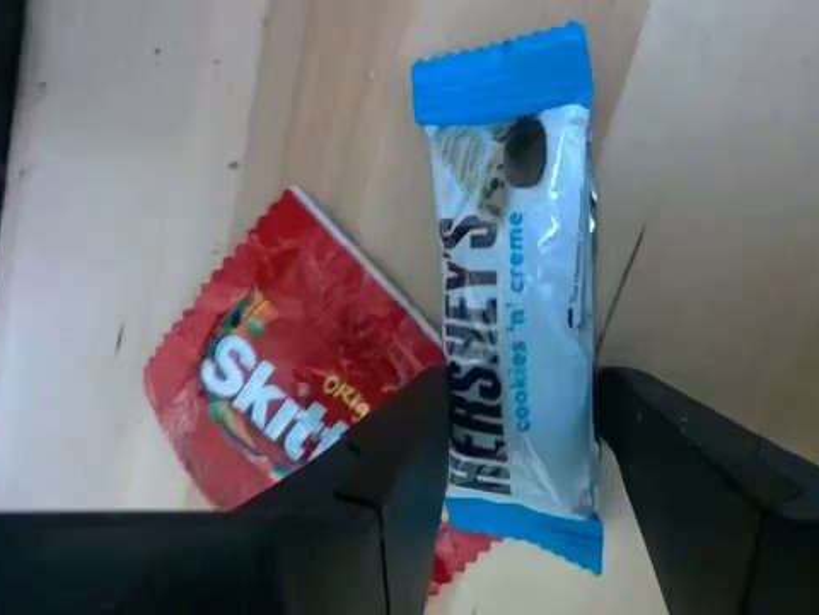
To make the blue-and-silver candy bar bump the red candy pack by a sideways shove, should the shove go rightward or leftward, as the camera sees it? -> leftward
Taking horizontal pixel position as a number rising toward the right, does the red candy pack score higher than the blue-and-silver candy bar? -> no
